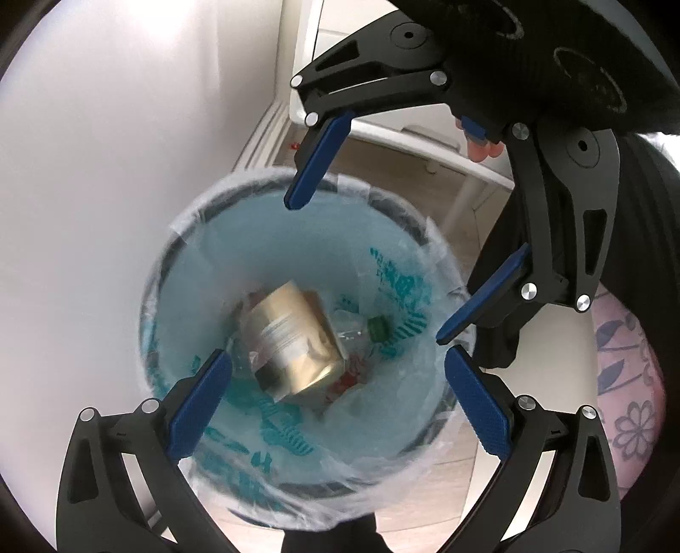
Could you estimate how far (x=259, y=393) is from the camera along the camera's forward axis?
0.247 m

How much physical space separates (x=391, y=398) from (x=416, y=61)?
0.817ft

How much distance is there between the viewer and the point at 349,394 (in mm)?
285

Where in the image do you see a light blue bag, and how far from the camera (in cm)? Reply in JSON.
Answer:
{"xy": [264, 255], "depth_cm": 25.4}

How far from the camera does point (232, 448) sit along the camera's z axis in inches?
5.82

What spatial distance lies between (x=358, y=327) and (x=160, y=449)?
0.284 m

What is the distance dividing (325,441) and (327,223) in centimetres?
18.7

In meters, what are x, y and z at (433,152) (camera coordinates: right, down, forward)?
(0.127, -0.171, 0.306)

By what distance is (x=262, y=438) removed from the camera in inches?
7.01

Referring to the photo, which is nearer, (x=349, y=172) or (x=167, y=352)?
(x=167, y=352)

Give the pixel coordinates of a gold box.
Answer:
[293,336]

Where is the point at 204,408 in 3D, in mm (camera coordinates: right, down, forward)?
(-48, 46, 77)

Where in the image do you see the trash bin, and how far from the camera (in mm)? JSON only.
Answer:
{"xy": [297, 244], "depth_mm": 254}

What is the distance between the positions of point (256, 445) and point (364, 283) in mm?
193

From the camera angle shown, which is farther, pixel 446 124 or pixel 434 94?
pixel 446 124

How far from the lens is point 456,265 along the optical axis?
0.192 meters

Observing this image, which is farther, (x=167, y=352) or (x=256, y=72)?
(x=256, y=72)

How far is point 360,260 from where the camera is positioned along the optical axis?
0.260 m

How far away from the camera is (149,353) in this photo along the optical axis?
0.133 metres

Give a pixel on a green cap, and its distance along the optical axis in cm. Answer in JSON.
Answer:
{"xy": [378, 329], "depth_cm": 30.4}

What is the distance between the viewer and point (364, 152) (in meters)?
0.651
